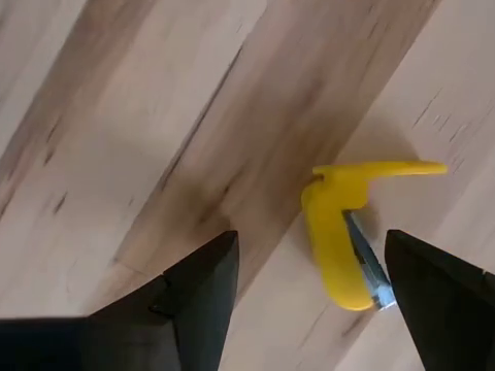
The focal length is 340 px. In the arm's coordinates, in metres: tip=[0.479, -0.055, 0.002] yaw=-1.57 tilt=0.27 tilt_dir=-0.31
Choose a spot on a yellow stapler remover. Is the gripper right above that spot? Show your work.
Yellow stapler remover: pixel (358, 287)
Where the gripper would land: (318, 242)
Error right in the image ≈ 0.011 m
Error up in the image ≈ -0.011 m
Image right, in the arm's axes = (cos(yaw), sin(yaw)) = (cos(-1.57), sin(-1.57)) = (0.001, -1.000)
Image up, in the arm's axes = (-sin(yaw), cos(yaw)) = (1.000, 0.001)
Move = error right * image right + error up * image up = 0.011 * (0.001, -1.000) + (-0.011) * (1.000, 0.001) = (-0.011, -0.011) m
Goal = tip + move = (0.479, -0.055) + (-0.011, -0.011) = (0.468, -0.066) m
Distance to move = sqrt((-0.011)^2 + (-0.011)^2) = 0.016 m
Lined up (within 0.02 m)? 0.016 < 0.02, so yes
